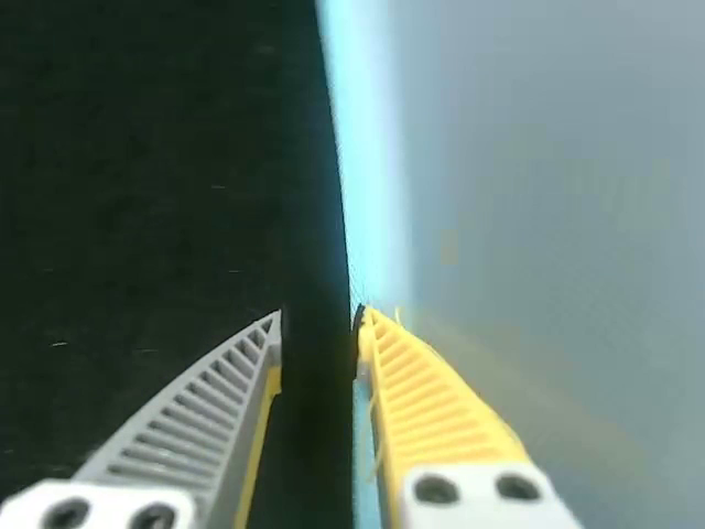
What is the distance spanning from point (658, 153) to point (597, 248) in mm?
31

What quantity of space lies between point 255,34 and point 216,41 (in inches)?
0.50

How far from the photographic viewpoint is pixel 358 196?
0.16 meters

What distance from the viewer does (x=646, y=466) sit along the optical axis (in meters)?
0.13

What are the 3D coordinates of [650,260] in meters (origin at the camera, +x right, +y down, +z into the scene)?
(0.085, 0.001, 0.138)

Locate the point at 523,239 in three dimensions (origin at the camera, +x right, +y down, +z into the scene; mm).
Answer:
(54, -5, 147)

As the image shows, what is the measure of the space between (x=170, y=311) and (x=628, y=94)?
0.15m

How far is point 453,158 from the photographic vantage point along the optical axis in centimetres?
15.6

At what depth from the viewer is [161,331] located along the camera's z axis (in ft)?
0.47

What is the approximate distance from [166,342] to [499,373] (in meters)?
0.09

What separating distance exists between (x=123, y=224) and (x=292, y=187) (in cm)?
5.1

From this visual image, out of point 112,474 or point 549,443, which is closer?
point 112,474

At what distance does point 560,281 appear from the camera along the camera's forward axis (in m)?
0.14

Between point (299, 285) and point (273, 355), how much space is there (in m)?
0.03

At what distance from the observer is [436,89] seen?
0.16 meters

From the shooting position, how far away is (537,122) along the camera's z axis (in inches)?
5.95

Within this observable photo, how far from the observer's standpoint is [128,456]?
8.3cm

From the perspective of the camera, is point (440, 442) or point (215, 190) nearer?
point (440, 442)

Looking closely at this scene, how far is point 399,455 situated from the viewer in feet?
0.28

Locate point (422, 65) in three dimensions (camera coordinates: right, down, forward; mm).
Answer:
(26, -62, 161)
